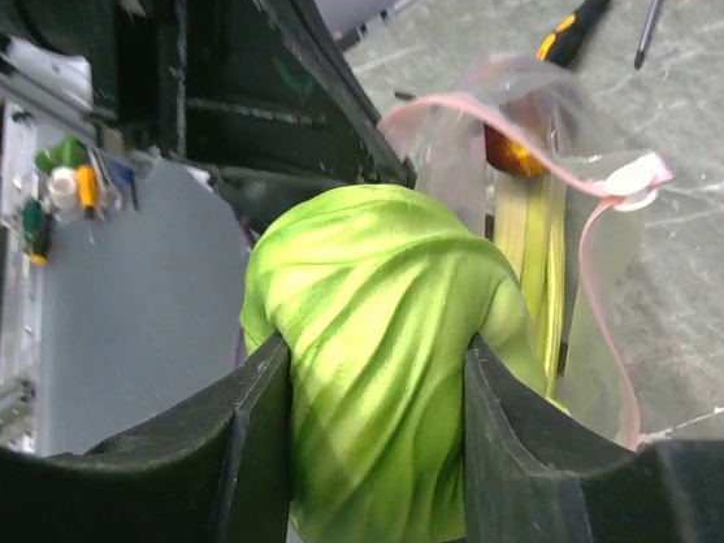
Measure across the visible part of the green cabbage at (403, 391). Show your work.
True span ≈ 8.6 cm
Opposite edges: (351, 186), (442, 542)
Span in the image = √((442 − 351)² + (542 − 186)²) = 367 px
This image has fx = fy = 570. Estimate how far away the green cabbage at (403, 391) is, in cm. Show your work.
Distance = focal length × true span ÷ span in the image = 570 × 8.6 ÷ 367 = 13.4 cm
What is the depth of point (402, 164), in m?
0.207
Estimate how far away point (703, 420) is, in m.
0.366
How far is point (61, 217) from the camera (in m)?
0.811
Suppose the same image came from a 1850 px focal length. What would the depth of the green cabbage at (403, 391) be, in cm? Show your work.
Distance = focal length × true span ÷ span in the image = 1850 × 8.6 ÷ 367 = 43.4 cm
